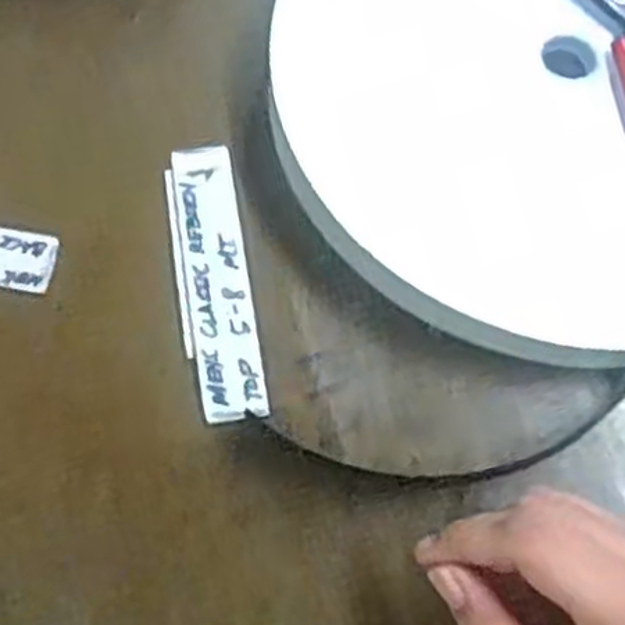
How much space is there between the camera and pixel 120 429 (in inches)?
14.99

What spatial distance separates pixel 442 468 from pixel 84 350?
149 mm

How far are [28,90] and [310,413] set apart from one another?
0.194m

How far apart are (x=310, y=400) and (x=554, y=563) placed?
11.4 cm

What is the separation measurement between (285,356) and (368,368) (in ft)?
0.110

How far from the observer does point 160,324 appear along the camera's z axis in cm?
39.1

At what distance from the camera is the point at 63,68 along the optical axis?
0.422 m

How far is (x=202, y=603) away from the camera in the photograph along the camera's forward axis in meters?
0.364

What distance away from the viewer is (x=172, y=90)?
422mm

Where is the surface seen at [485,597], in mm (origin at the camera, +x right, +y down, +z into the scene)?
(53, 89, 323)

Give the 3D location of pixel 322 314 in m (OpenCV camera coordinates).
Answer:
(0.004, 0.000, 0.398)

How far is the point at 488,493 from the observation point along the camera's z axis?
381 millimetres

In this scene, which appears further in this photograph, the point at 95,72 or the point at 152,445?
the point at 95,72

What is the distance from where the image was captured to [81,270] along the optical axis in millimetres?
397

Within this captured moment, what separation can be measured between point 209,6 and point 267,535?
0.770 ft

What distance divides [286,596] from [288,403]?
2.75 inches

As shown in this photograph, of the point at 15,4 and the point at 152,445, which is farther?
the point at 15,4

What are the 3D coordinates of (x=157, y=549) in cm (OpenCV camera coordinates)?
(-5.9, 8.9, 36.9)

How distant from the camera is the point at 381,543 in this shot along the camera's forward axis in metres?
0.375

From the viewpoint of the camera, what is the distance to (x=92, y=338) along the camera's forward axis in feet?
1.281
